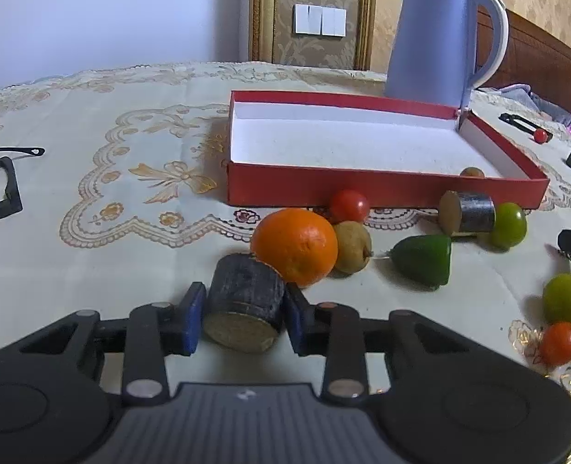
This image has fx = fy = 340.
Question: What depth does the camera see the spot at (10, 328) at?
Answer: 13.3 centimetres.

Question: Tell me how far into the scene the spot at (371, 193) sits, measured from the camera.
Answer: 24.5 centimetres.

Question: For the log: distance between the spot at (436, 338) and the spot at (10, 328)?
Answer: 19.2 centimetres.

Question: Say the depth of the spot at (401, 258).
Answer: 19.6 centimetres.

Question: distance from camera to the spot at (369, 276)?
Answer: 20.0 centimetres.

Question: Where along the depth axis is the spot at (436, 338), counting from the camera?
Answer: 8.5 centimetres.

Question: Now find how far the spot at (401, 258) is from the spot at (371, 193).
Answer: 6.6 centimetres.

